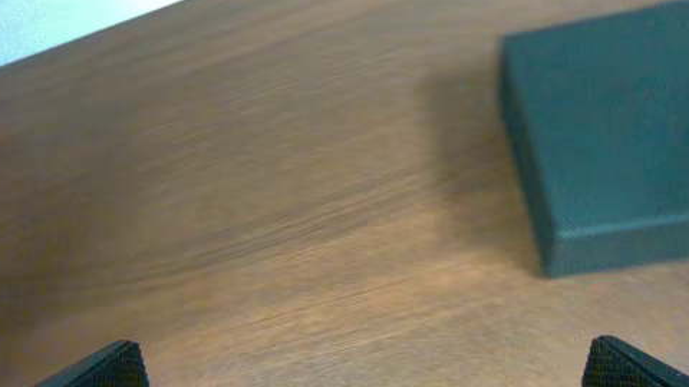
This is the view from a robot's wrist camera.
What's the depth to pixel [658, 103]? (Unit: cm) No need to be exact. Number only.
31

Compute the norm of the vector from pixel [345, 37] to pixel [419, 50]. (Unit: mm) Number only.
93

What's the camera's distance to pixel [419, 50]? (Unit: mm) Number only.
503

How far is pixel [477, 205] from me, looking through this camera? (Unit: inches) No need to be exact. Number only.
16

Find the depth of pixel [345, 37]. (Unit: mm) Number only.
541

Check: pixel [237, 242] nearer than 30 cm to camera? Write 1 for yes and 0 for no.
0

